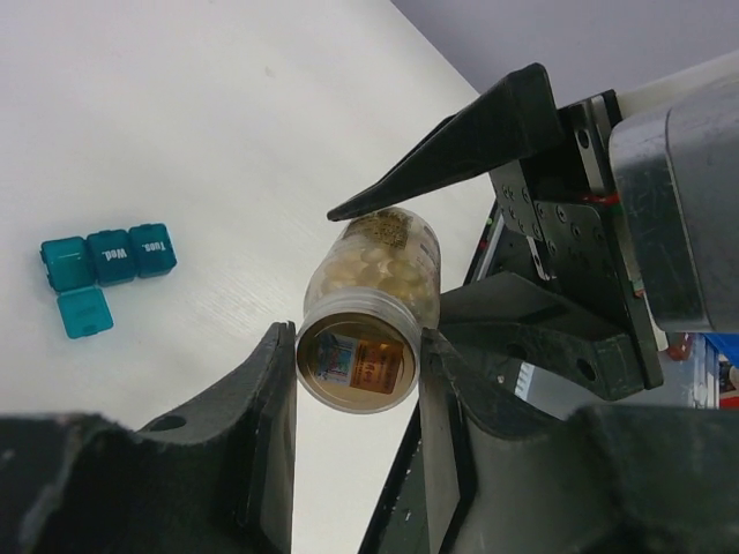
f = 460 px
Operator: Say which is nearer to the lens: pixel (x=201, y=35) or pixel (x=341, y=46).
Robot: pixel (x=201, y=35)
Operator: Check whether the distance from the camera to pixel (x=170, y=37) is below 20 centimetres. Write 1 for yes and 0 for no.
Robot: 0
Operator: Depth of pixel (x=598, y=269) from the viewer?
Robot: 13.6 centimetres
Operator: depth from camera for pixel (x=494, y=182)
Robot: 20.7 centimetres
Operator: camera to pixel (x=246, y=477) distance pls
Robot: 6.7 centimetres
Operator: Report the depth value at pixel (x=79, y=158).
Robot: 36.4 centimetres
Operator: If you stretched a string from pixel (x=170, y=37) straight to pixel (x=246, y=477), how long would it be?
Robot: 49.0 centimetres
